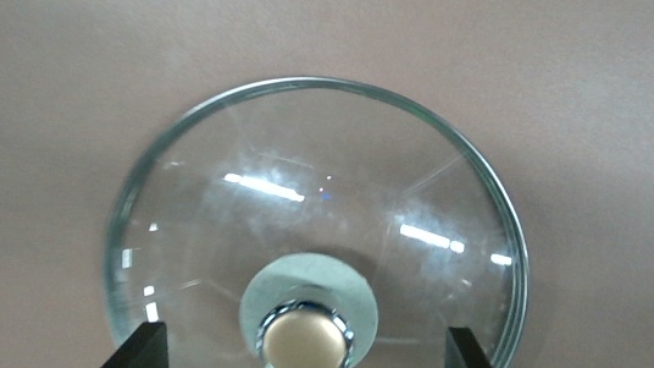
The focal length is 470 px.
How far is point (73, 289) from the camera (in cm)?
27.9
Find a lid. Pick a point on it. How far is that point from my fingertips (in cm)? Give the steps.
Where the fingertips would meet: pixel (307, 351), depth: about 16.4 cm
Lid: pixel (310, 228), depth: about 26.7 cm
Forward = object depth - fingertip depth = 26.7 - 16.4 = 10.3 cm
Right of the fingertips: about -0.5 cm
Down from the fingertips: about -3.1 cm
Distance = sqrt(forward^2 + right^2 + down^2) = sqrt(10.3^2 + (-0.5)^2 + (-3.1)^2) = 10.8 cm
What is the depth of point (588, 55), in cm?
24.5
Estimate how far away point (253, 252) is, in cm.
27.1
